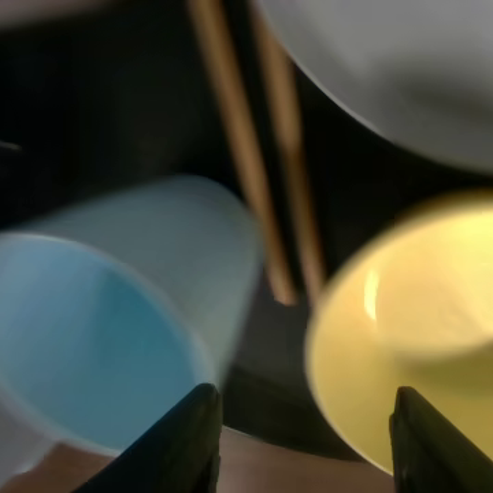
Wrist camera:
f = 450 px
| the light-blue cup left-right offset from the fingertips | Left by 3 in. |
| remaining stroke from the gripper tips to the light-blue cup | 3 in. |
